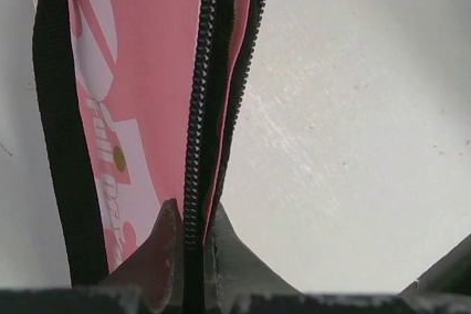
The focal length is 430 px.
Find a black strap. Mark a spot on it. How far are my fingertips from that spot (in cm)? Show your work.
Where the fingertips would meet: pixel (198, 204), depth ≈ 14.9 cm
Black strap: pixel (54, 69), depth ≈ 24.1 cm
Forward = object depth - fingertip depth = 24.1 - 14.9 = 9.2 cm
Right of the fingertips ≈ -8.2 cm
Down from the fingertips ≈ -6.5 cm
Total distance = sqrt(forward^2 + right^2 + down^2) = sqrt(9.2^2 + (-8.2)^2 + (-6.5)^2) = 13.9 cm
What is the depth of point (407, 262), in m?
0.294
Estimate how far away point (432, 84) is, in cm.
28.4
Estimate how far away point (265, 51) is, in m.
0.265
